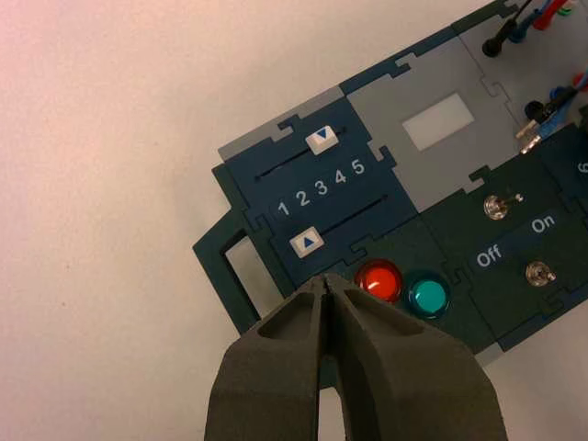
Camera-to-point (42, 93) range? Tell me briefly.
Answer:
348 mm from the camera.
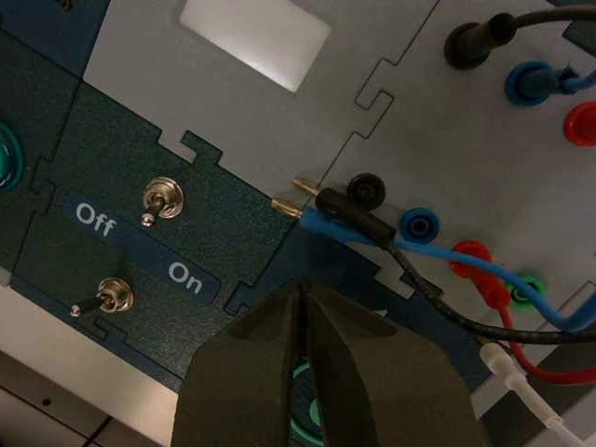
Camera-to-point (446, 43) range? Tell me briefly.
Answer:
129 mm from the camera.
